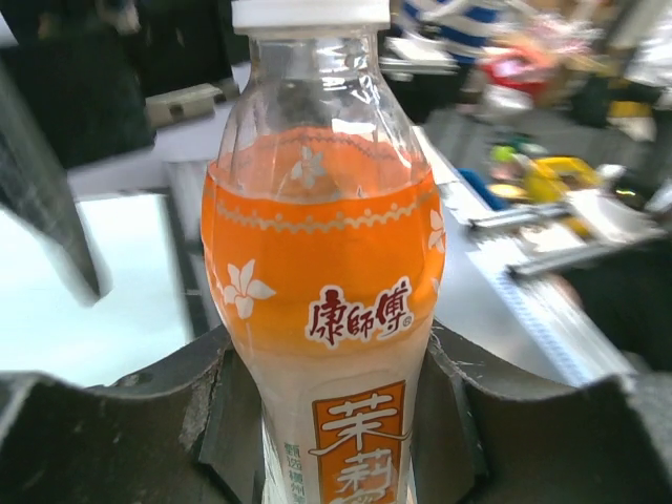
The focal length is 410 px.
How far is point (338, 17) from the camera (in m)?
0.08
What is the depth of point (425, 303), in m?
0.09
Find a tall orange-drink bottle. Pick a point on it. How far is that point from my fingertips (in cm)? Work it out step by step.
Where the fingertips would meet: at (334, 304), depth ≈ 14.9 cm
Tall orange-drink bottle: at (326, 240), depth ≈ 7.9 cm
Forward = object depth - fingertip depth = 7.9 - 14.9 = -7.0 cm
Right of the fingertips ≈ -0.1 cm
Down from the fingertips ≈ -2.0 cm
Distance = √(forward² + right² + down²) = √((-7.0)² + (-0.1)² + (-2.0)²) = 7.3 cm
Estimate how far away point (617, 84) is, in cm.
255.0
